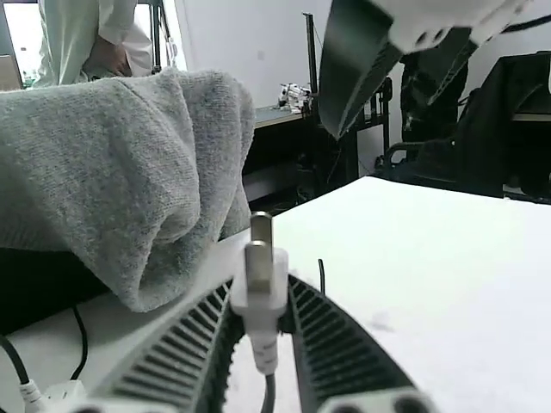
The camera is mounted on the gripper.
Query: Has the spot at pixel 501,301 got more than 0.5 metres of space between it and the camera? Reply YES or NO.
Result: NO
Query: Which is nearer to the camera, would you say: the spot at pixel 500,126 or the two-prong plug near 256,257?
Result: the two-prong plug near 256,257
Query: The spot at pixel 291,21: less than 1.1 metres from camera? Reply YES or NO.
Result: NO
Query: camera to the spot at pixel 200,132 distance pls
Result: around 0.446 metres
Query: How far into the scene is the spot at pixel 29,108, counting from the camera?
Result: around 0.336 metres
